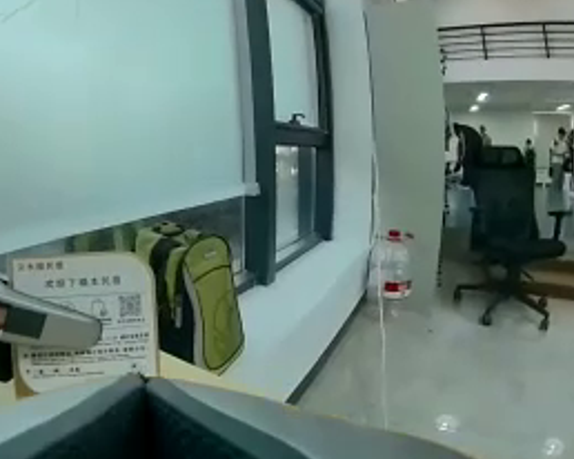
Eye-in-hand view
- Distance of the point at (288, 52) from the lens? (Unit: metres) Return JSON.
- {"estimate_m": 1.71}
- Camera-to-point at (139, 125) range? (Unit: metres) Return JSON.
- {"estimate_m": 0.86}
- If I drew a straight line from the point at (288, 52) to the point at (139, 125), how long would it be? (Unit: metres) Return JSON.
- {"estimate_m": 1.15}
